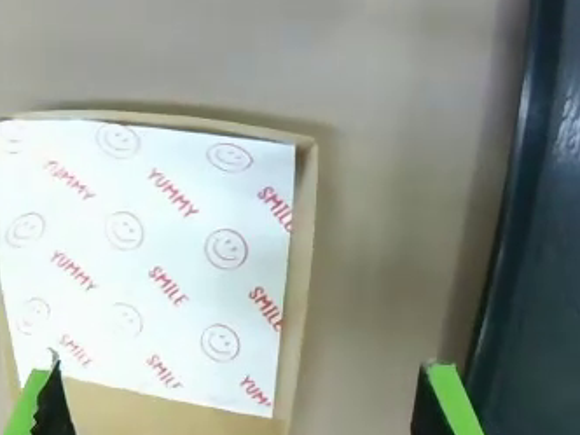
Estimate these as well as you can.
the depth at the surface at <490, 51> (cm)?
23.1
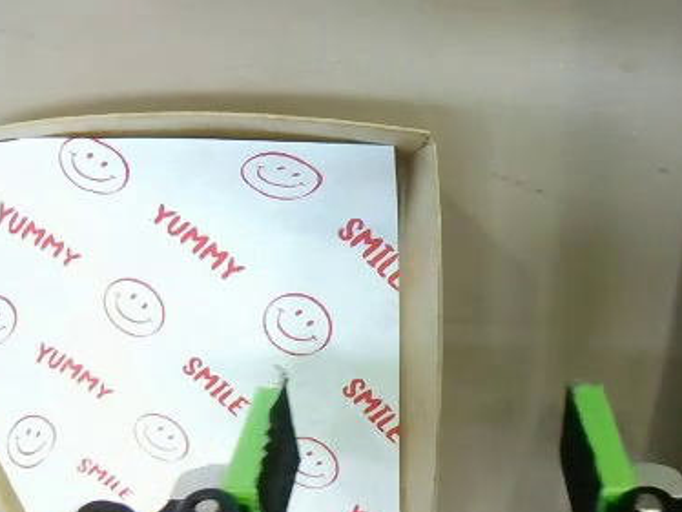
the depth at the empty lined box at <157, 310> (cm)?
17.3
